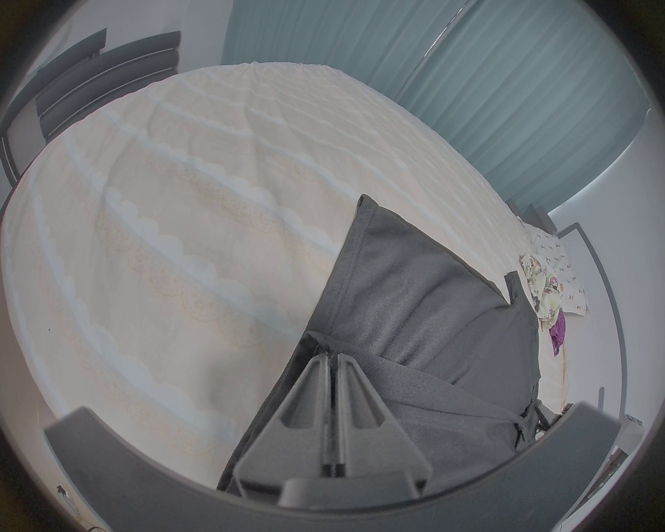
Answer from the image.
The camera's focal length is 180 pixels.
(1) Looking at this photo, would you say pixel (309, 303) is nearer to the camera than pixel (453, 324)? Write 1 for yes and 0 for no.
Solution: 1
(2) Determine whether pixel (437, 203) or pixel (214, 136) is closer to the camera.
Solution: Depth-wise, of pixel (437, 203) and pixel (214, 136), the nearer is pixel (214, 136).
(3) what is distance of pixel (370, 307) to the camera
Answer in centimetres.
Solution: The camera's distance to pixel (370, 307) comes out to 13.7 cm.
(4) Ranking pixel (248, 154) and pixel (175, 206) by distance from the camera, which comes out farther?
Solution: Of pixel (248, 154) and pixel (175, 206), the more remote from the camera is pixel (248, 154).
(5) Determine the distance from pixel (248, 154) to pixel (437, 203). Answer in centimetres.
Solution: The 3D distance between pixel (248, 154) and pixel (437, 203) comes to 30.4 cm.
